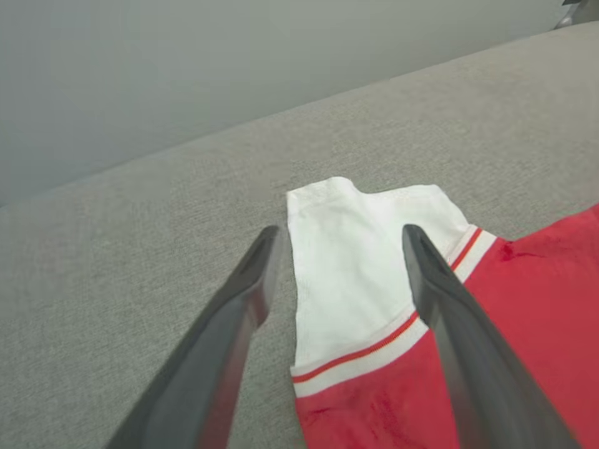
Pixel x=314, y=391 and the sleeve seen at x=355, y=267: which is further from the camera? the sleeve seen at x=355, y=267
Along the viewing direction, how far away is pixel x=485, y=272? about 18.9 cm
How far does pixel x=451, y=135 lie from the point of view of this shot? about 26.1 cm
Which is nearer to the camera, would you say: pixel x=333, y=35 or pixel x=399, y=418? pixel x=399, y=418
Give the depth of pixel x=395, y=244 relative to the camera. about 19.7 cm
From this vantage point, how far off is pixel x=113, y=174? about 27.9 cm
